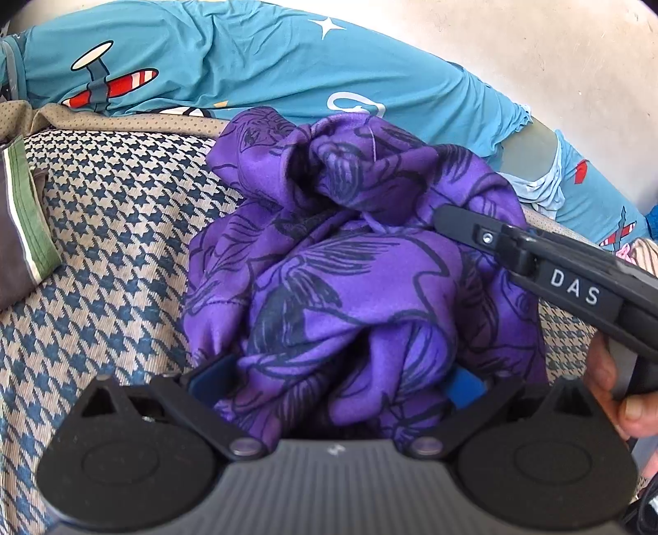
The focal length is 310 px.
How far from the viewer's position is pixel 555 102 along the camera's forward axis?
418 mm

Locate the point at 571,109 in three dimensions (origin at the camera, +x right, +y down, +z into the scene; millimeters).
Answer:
(497, -368, 422)

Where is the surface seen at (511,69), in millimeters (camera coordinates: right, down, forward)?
(315, -383, 382)

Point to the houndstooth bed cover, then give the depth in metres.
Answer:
(115, 230), 0.207 metres

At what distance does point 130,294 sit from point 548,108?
0.724m

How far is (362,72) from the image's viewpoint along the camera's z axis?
33.0 cm

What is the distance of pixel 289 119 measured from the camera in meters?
0.352

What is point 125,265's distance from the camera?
0.639ft

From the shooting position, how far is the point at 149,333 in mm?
167

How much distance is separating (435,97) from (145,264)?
40.3cm

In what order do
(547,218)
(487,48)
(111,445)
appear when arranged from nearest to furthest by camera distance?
(111,445), (487,48), (547,218)

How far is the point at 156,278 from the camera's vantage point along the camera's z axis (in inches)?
7.51

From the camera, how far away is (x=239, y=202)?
0.879 feet

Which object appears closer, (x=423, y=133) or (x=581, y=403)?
(x=581, y=403)

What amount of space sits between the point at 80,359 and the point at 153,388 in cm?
12.7

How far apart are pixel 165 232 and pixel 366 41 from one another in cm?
34.0

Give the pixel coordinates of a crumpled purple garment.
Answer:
[350,268]

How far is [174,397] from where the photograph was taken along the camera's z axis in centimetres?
7.5

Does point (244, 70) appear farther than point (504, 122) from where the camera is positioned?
No
